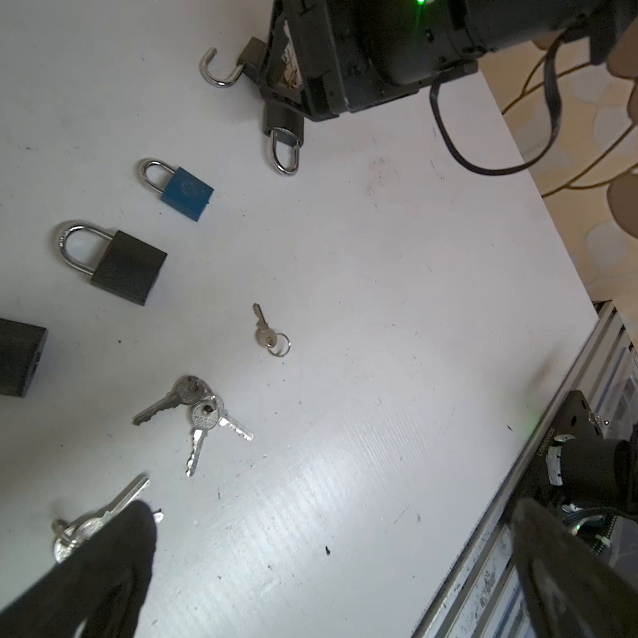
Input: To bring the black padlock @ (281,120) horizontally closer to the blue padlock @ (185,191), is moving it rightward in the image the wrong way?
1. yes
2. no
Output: 1
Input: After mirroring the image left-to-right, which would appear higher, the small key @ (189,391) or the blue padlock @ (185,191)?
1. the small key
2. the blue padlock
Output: 2
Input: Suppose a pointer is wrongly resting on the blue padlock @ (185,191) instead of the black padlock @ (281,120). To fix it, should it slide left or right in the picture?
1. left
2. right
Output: 2
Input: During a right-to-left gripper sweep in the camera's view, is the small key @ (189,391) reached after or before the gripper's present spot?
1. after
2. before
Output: 1
